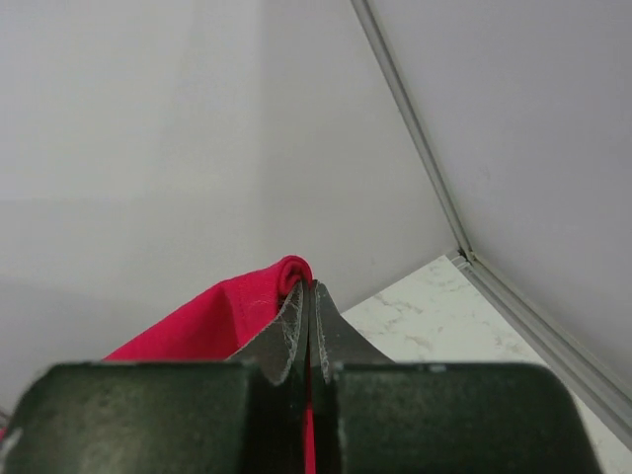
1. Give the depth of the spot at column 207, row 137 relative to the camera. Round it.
29 in
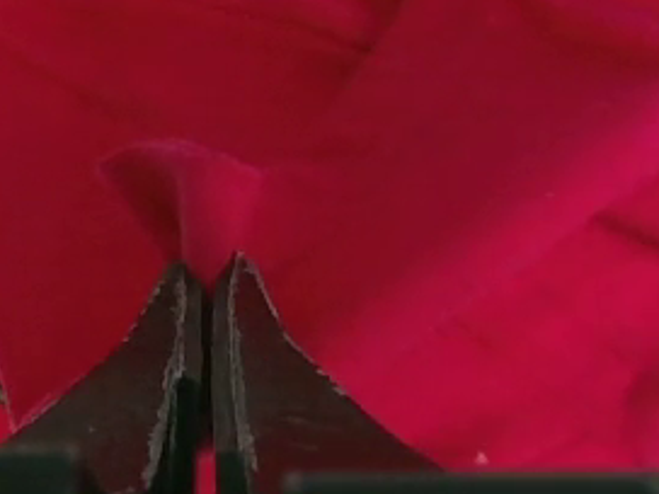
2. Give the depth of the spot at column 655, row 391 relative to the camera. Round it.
11 in
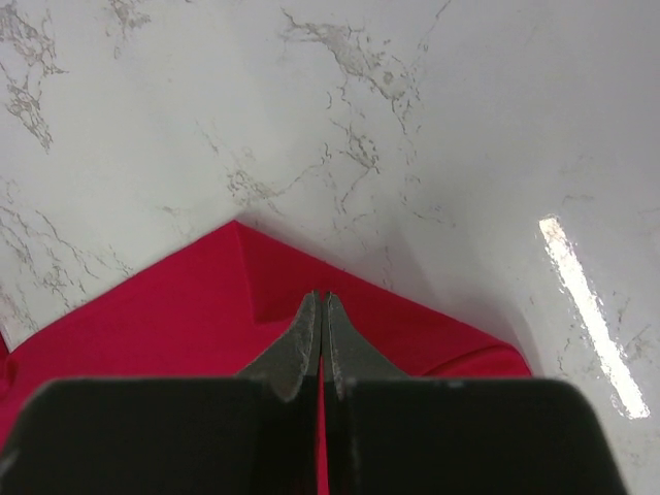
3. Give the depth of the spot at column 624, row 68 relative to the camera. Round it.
5 in
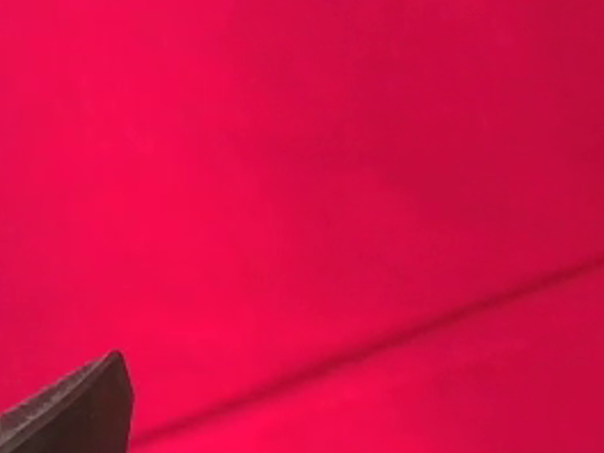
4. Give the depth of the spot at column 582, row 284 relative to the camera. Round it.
10 in
